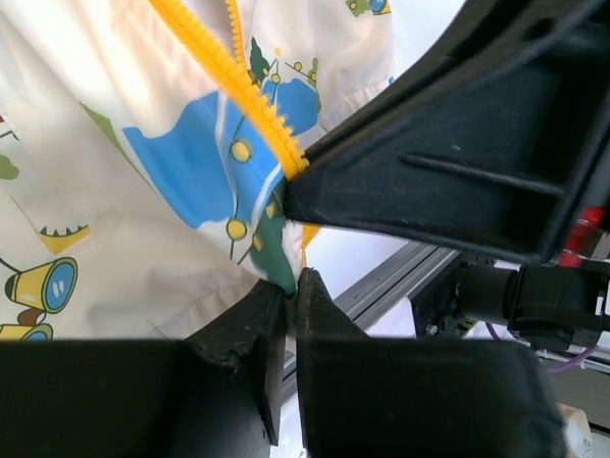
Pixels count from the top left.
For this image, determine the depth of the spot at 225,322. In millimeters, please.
That's 91 millimeters.
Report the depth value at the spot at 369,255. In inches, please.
It's roughly 13.9 inches from the lens.
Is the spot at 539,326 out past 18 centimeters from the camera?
yes
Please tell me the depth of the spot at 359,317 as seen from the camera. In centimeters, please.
The depth is 34.6 centimeters.
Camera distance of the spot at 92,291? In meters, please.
About 0.184 meters from the camera.
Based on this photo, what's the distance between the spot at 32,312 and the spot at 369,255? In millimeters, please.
Straight line: 254 millimeters.
